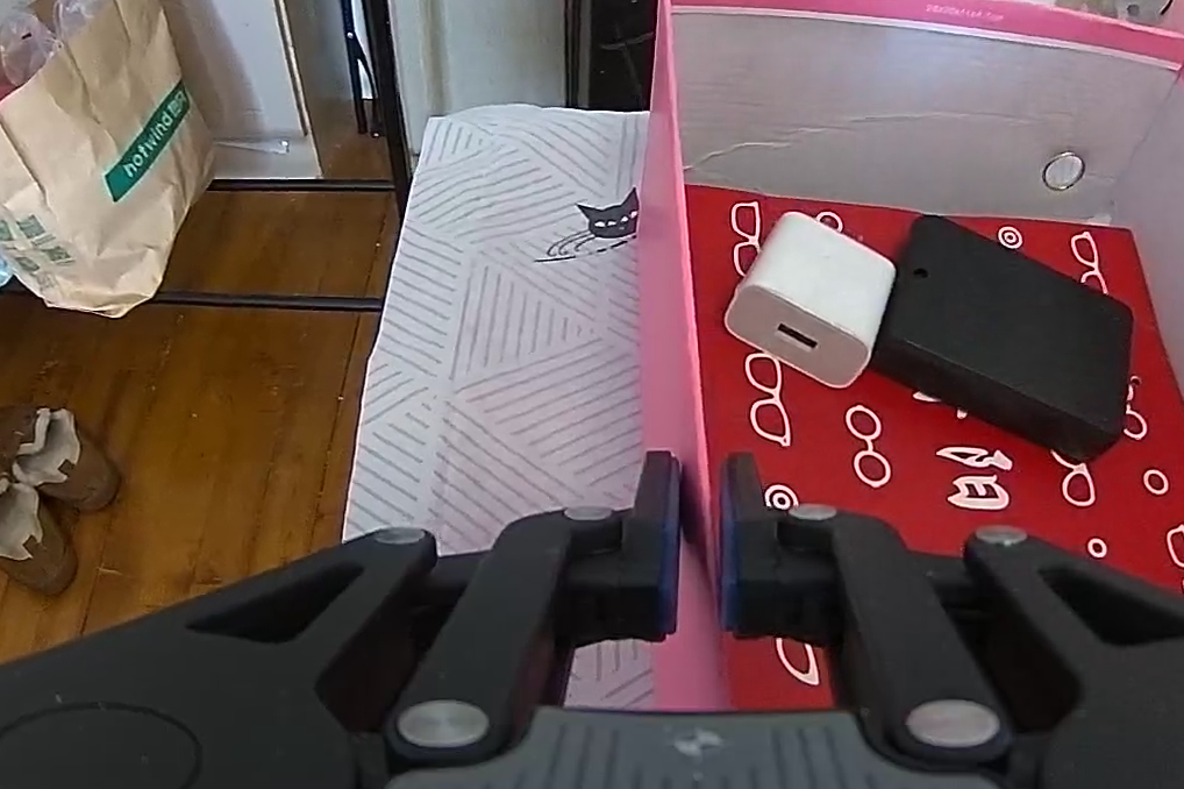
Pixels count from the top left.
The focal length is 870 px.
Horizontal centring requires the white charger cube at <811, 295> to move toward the left.
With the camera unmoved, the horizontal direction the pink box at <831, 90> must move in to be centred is left.
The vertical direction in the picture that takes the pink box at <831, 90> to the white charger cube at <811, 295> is down.
